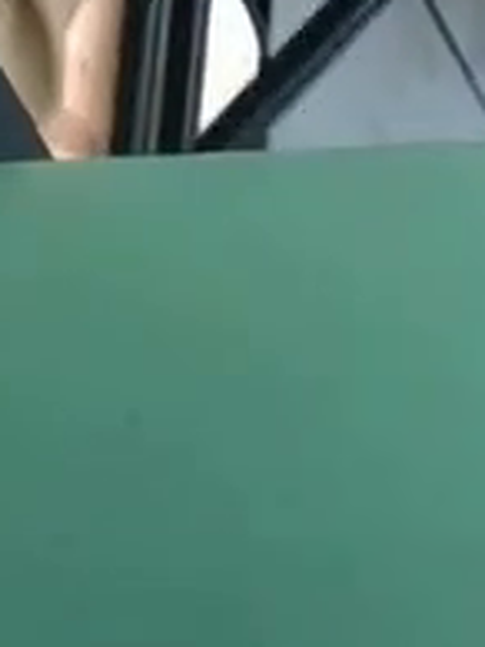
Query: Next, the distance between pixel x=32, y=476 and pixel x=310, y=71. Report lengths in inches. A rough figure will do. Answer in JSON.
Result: {"value_in": 23}
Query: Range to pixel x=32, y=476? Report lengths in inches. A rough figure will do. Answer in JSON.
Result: {"value_in": 2}
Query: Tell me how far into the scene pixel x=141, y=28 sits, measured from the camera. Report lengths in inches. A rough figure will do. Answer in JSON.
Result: {"value_in": 26}
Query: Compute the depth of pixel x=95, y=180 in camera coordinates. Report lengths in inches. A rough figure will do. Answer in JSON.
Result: {"value_in": 3}
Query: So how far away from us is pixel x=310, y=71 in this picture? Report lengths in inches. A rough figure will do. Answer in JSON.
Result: {"value_in": 24}
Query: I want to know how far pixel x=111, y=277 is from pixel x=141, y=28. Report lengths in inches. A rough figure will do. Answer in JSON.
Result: {"value_in": 25}
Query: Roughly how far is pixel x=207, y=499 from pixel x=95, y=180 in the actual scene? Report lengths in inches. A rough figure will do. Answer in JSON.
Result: {"value_in": 1}
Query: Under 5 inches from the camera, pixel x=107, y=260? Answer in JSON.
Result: {"value": true}
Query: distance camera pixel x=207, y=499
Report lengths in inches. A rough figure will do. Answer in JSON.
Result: {"value_in": 2}
